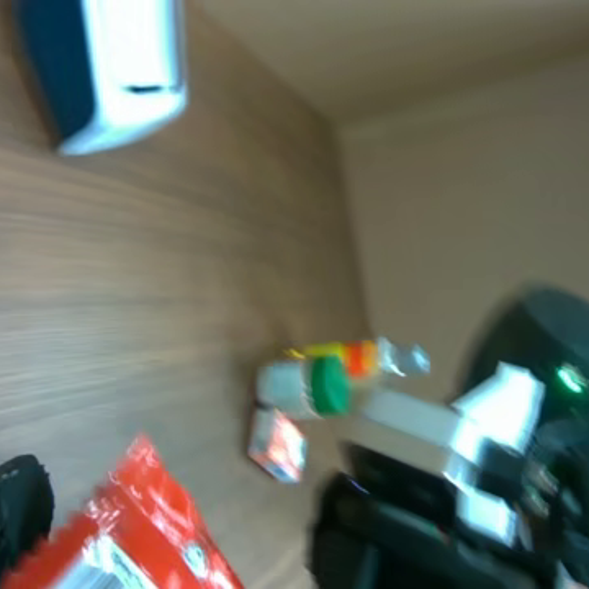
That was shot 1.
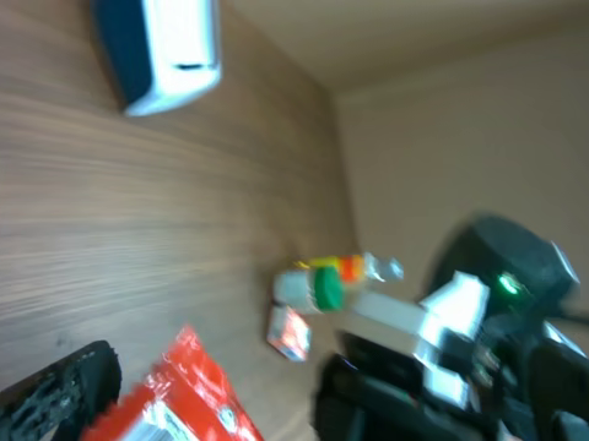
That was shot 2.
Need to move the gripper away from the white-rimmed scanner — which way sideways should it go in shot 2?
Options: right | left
right
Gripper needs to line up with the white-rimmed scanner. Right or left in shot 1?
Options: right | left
left
